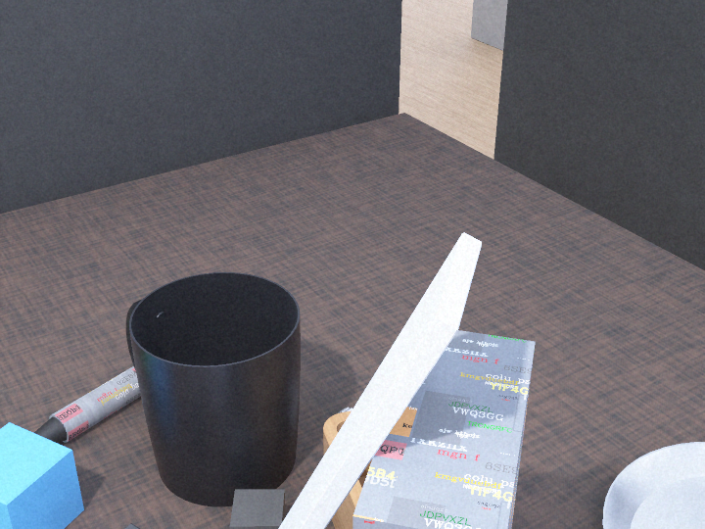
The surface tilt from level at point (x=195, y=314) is 89°.
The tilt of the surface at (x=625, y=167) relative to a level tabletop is 90°.
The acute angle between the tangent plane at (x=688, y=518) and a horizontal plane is 0°.
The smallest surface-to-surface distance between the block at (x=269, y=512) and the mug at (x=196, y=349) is 12 mm.
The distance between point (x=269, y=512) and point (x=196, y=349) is 122 mm.
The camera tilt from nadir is 59°.
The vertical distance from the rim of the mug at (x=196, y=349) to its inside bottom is 95 mm.
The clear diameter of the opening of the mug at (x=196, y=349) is 88 mm.
